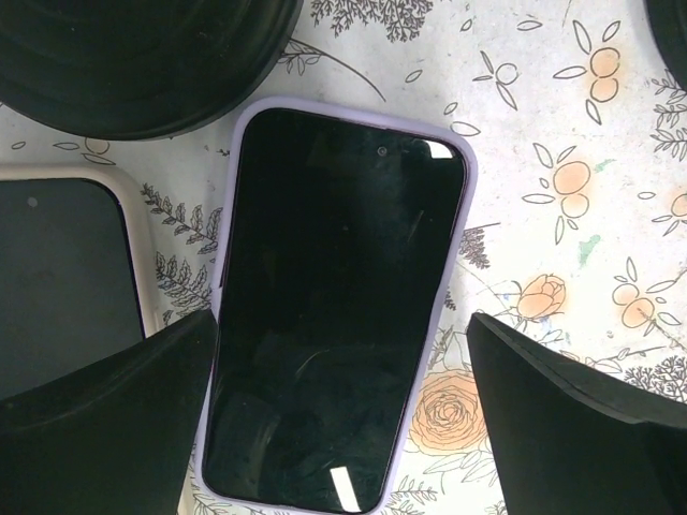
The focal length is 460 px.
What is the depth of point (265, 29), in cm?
12.8
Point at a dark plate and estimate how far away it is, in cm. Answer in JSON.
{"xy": [118, 69], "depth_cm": 12.5}
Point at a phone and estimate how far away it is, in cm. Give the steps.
Pixel: (352, 182)
Opposite edges: (215, 292), (432, 332)
Span in pixels = sqrt((432 - 215)^2 + (332 - 292)^2) = 221 px
Physical span: about 7.4 cm
Distance = focal length * physical span / span in pixels = 460 * 7.4 / 221 = 15.4 cm
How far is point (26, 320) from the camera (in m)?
0.151
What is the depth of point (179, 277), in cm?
16.0
